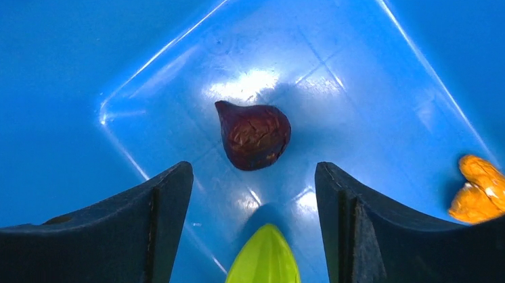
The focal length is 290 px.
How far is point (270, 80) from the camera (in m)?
0.232
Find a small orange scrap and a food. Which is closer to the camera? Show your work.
Small orange scrap: at (487, 199), depth ≈ 22.0 cm
Food: at (255, 126), depth ≈ 18.9 cm
Depths: 18.9 < 22.0
Closer to the camera: food
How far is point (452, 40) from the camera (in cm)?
19.7
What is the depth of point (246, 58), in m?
0.231
